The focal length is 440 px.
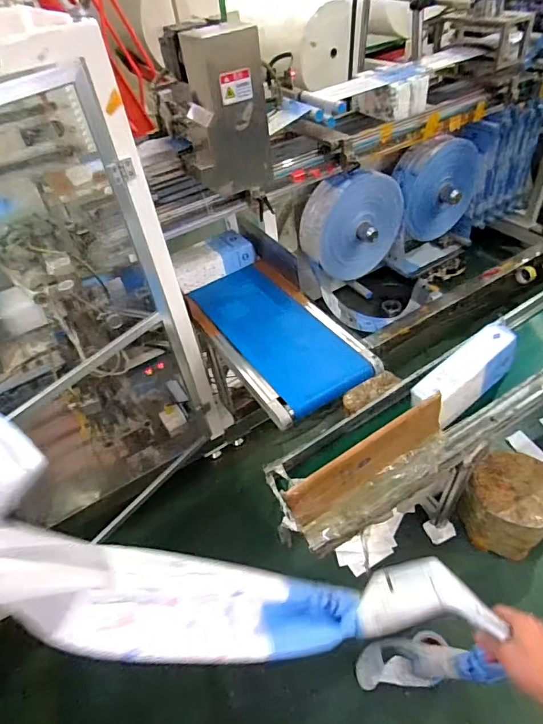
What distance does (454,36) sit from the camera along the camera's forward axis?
1.841 metres

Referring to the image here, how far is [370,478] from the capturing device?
3.797 feet

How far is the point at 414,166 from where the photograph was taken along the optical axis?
196.6cm

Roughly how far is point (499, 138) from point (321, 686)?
2.293 meters

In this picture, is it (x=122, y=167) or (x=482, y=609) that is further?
(x=122, y=167)

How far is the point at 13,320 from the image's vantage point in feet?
4.550

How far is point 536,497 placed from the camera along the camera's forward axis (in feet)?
4.659

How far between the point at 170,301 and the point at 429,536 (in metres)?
1.252

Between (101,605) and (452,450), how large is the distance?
1132mm

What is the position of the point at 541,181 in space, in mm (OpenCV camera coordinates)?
(1448, -970, 2381)

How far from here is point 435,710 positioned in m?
1.177

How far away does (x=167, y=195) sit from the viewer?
143.5 centimetres

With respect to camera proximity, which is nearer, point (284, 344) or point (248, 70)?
point (248, 70)

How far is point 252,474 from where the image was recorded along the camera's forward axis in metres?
1.809

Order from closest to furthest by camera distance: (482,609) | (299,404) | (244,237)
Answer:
1. (482,609)
2. (299,404)
3. (244,237)

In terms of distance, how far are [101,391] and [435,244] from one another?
192.7 cm

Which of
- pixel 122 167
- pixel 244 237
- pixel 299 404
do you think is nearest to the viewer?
pixel 122 167

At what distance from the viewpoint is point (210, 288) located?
166.9cm

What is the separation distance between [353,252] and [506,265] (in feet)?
3.048

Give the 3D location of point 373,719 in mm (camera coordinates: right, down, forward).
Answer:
(274, 961, 1192)

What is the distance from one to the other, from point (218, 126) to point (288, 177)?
0.450 m

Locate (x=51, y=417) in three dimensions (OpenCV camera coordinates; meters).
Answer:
(-0.923, 0.233, 1.855)
